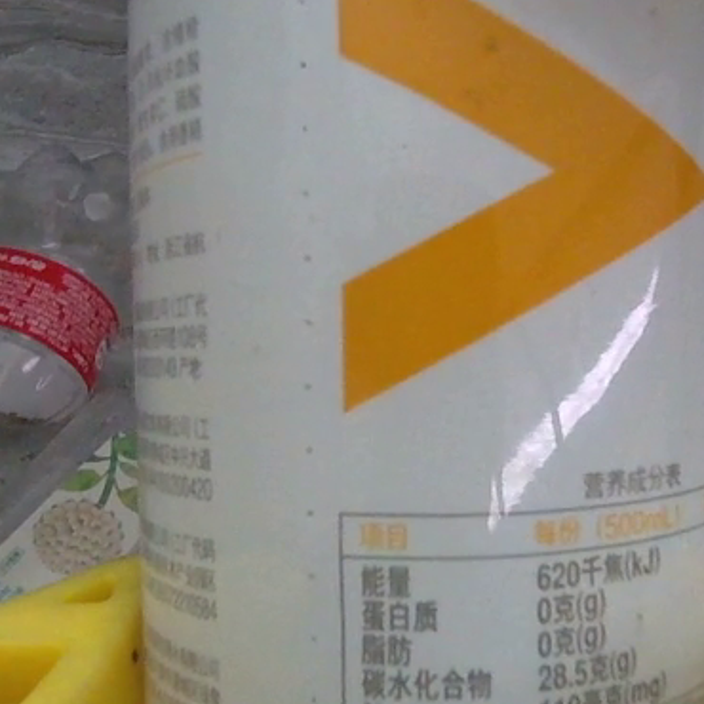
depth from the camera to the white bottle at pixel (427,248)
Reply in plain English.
57 mm.
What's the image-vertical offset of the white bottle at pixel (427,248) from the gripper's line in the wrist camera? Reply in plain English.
Go 52 mm up.
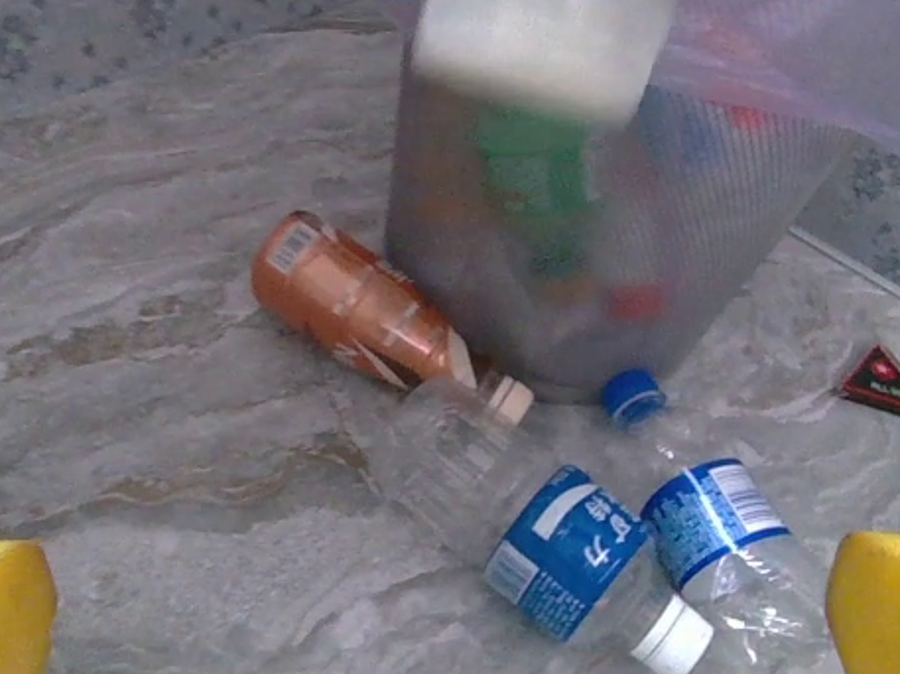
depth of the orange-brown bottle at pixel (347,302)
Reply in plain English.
397 mm.
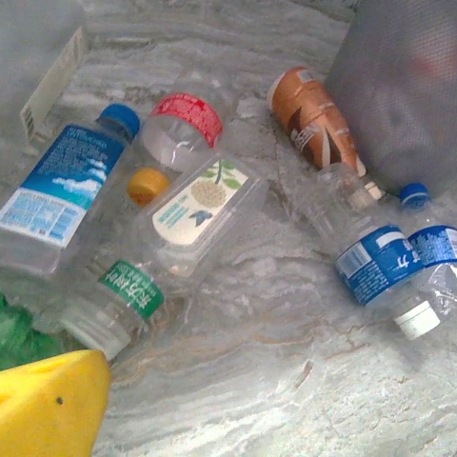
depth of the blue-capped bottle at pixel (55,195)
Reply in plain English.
225 mm.
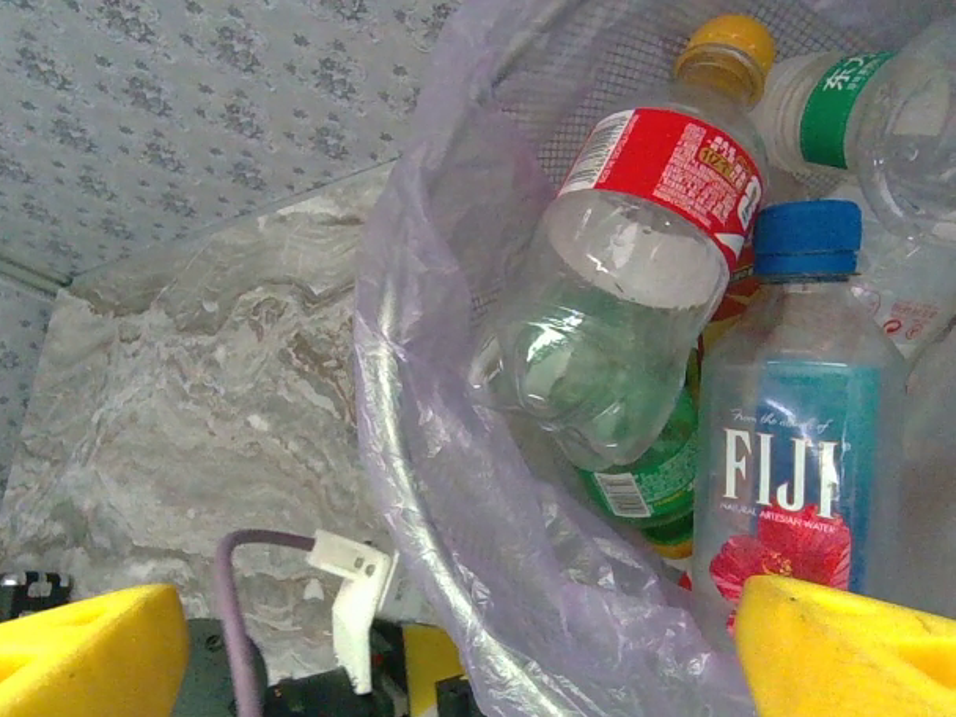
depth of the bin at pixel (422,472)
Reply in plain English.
174 mm.
